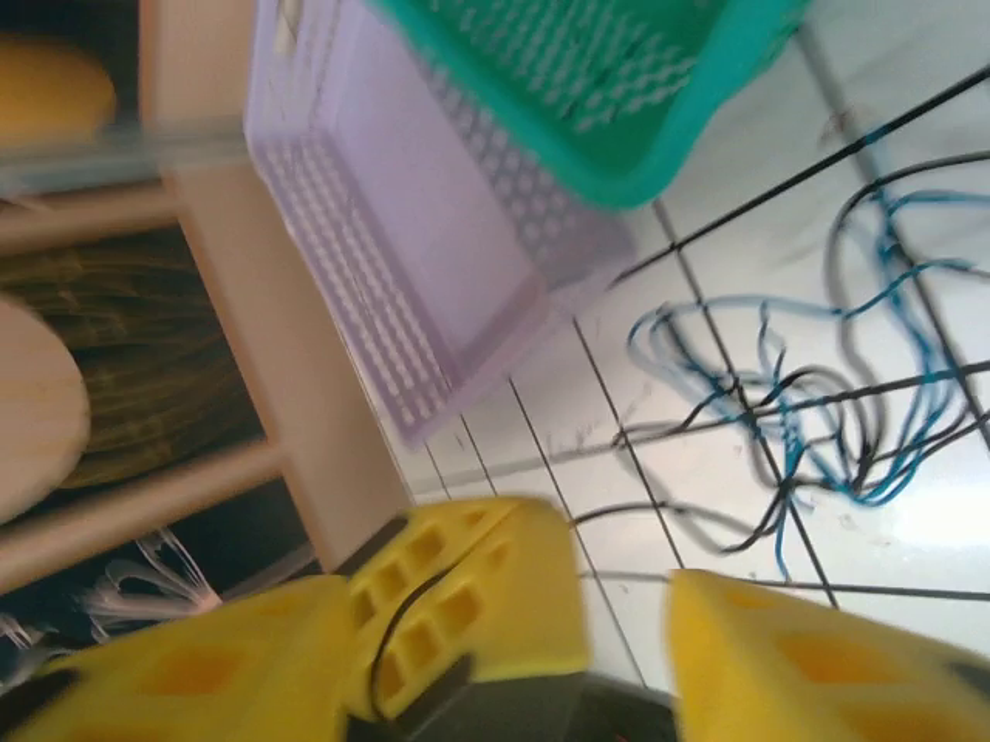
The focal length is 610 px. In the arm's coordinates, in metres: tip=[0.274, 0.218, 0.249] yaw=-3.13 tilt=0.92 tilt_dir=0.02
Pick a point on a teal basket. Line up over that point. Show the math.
Teal basket: pixel (607, 85)
Where the gripper would land: right of the image
Gap right in the image ≈ -0.145 m
Gap up in the image ≈ 0.065 m
Image right, in the arm's axes = (cos(yaw), sin(yaw)) = (cos(-3.13), sin(-3.13)) = (-1.000, -0.012)
Image up, in the arm's axes = (-sin(yaw), cos(yaw)) = (0.012, -1.000)
Move = gap right × image right + gap up × image up = -0.145 × (-1.000, -0.012) + 0.065 × (0.012, -1.000) = (0.146, -0.063) m
Target = tip + move = (0.274, 0.218) + (0.146, -0.063) = (0.420, 0.155) m
Length of the move = √(0.146² + (-0.063)²) = 0.159 m
Already lined up (within 0.02 m)? 0.159 ≥ 0.02, so no
